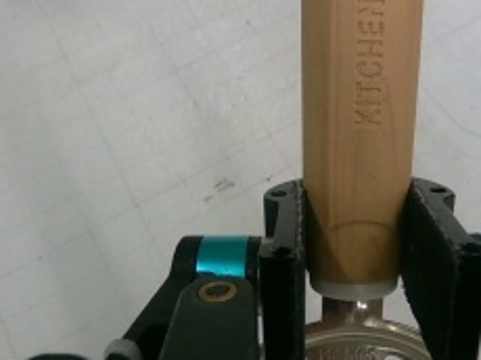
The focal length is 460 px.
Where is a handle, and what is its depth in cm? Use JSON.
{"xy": [362, 107], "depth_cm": 9.0}
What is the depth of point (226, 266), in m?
0.08
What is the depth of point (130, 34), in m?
0.25
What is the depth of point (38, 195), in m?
0.21
